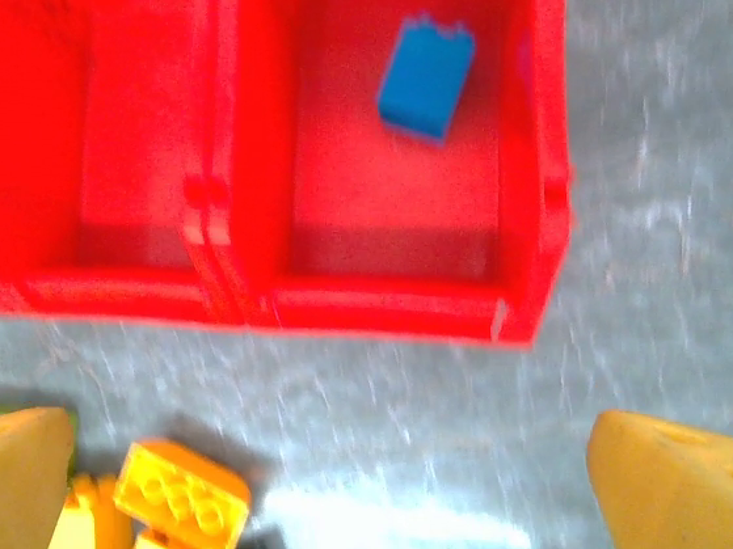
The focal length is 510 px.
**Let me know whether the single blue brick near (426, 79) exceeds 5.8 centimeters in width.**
no

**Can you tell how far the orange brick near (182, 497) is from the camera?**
I'd say 24.7 centimeters.

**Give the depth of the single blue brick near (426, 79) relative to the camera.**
It's 21.3 centimeters away.

